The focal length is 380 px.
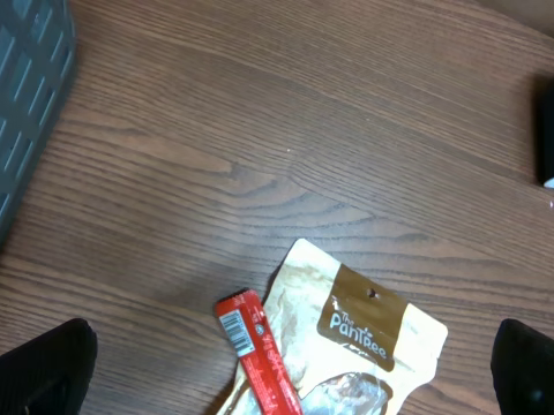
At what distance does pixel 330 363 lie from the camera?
278mm

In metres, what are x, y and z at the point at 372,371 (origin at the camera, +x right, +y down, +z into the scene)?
(0.072, 0.124, 0.280)

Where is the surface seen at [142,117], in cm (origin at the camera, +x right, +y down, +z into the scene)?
(-10.8, -7.3, 30.4)

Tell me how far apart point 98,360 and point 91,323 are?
0.027 metres

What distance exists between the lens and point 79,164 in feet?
0.952

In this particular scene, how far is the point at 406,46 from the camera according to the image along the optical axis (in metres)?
0.356

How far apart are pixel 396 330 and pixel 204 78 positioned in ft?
0.862

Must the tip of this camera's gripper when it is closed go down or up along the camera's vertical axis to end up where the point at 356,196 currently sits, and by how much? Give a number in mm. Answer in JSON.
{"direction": "up", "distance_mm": 44}

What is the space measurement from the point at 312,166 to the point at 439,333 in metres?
0.182

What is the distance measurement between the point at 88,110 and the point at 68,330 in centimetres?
25.5

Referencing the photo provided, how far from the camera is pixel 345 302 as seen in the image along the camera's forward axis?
0.974 feet

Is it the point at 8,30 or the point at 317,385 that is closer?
the point at 8,30

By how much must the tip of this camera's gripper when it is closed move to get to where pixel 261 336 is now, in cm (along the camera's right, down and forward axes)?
(-1.3, 6.1, 18.3)

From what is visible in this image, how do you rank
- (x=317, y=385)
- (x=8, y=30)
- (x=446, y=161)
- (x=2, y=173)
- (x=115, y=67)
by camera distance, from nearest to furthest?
(x=8, y=30) < (x=2, y=173) < (x=317, y=385) < (x=115, y=67) < (x=446, y=161)

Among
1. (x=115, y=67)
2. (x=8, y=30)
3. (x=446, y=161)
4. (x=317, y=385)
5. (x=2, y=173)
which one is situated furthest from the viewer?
(x=446, y=161)

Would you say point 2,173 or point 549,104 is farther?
point 549,104

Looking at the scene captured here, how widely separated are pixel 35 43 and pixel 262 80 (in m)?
0.169

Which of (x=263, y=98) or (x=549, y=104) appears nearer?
(x=263, y=98)

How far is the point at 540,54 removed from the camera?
0.384m

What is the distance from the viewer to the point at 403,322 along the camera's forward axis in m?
0.310

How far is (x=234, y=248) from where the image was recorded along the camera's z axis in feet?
0.994

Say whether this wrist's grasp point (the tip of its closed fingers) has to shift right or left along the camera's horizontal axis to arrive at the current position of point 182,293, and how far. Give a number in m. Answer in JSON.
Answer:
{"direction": "left", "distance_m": 0.074}

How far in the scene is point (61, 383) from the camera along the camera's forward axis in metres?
0.084

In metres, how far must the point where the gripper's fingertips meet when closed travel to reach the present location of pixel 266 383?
0.200

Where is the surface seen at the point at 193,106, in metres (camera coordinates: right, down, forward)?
(-0.069, -0.083, 0.312)

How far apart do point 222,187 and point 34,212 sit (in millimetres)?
139

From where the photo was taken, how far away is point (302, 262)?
1.004ft
